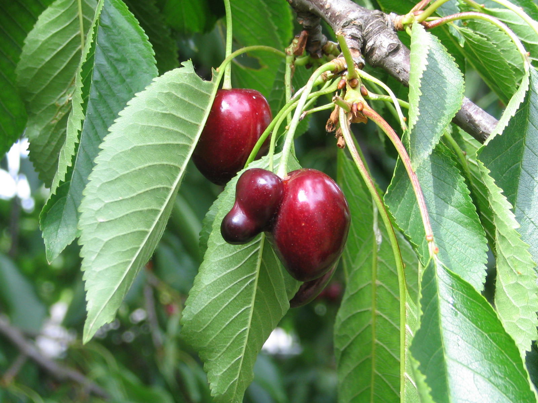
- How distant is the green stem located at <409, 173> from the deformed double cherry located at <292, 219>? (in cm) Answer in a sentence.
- The straight-line distance between the deformed double cherry located at <292, 219> and the green stem located at <409, 173> is 3.6 cm.
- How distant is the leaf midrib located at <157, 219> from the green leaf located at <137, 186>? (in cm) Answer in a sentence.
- The straight-line distance between the green leaf located at <137, 186> and the leaf midrib located at <157, 219> is 1.1 cm.
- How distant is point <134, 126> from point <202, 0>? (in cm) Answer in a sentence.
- The straight-line distance between point <202, 0> and point <134, 126> is 10.6 cm.
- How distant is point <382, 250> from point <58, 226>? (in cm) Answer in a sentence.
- The straight-line distance between point <58, 226> and point <382, 250> is 12.9 cm.
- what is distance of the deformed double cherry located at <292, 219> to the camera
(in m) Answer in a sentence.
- The deformed double cherry located at <292, 219> appears at a camera distance of 0.229 m.
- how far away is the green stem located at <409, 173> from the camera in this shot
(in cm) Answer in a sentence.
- The camera sees the green stem located at <409, 173> at a depth of 22.1 cm.
